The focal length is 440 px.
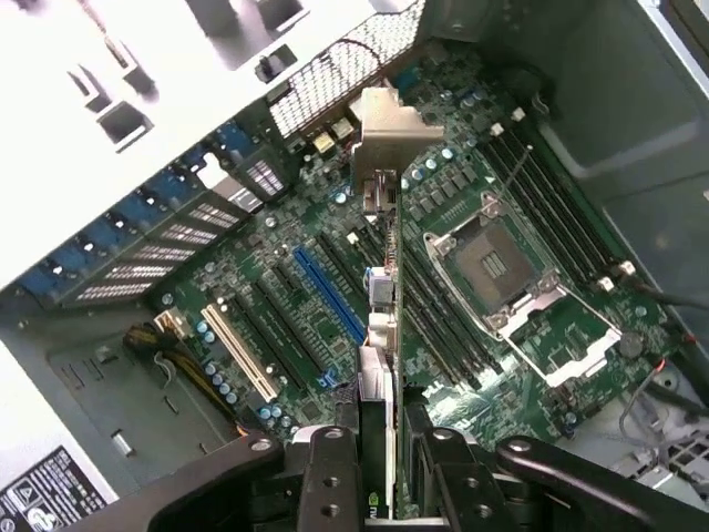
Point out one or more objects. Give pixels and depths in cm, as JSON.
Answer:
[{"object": "CPU socket", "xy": [495, 263], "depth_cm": 34.2}]

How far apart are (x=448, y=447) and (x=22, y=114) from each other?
42.4 centimetres

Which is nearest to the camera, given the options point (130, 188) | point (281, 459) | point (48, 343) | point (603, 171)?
point (281, 459)

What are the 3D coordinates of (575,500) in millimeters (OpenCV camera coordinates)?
(44, 46, 86)

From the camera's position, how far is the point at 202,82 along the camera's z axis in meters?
0.356

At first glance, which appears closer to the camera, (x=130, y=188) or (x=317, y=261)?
(x=130, y=188)

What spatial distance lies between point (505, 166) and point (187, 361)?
287 mm

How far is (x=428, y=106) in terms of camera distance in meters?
0.343

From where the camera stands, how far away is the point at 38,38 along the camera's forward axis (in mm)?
355

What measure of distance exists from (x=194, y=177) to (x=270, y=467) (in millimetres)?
178

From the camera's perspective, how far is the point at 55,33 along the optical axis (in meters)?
0.355

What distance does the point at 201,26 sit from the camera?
34.2cm

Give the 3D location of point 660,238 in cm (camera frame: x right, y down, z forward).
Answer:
(21.4, -2.3, 30.0)

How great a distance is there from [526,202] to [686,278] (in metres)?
0.121

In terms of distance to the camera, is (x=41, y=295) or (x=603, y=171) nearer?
(x=41, y=295)

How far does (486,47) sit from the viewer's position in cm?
32.9

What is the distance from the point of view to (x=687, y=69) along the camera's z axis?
0.642ft

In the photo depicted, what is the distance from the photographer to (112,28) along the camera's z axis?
13.99 inches
